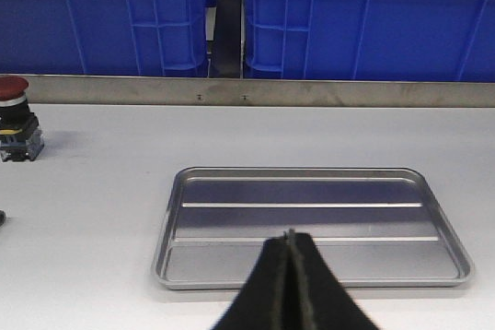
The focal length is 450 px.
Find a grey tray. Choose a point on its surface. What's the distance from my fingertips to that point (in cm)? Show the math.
Where the fingertips would meet: at (292, 270), depth: about 11.7 cm
Grey tray: at (382, 232), depth: about 37.7 cm
Ahead = object depth - fingertip depth = 37.7 - 11.7 = 26.0 cm
Right of the fingertips: about 8.2 cm
Down from the fingertips: about 4.0 cm
Straight-line distance = sqrt(ahead^2 + right^2 + down^2) = sqrt(26.0^2 + 8.2^2 + 4.0^2) = 27.6 cm
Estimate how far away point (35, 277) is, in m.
0.325
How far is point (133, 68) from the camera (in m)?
0.557
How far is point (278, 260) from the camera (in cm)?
9.7
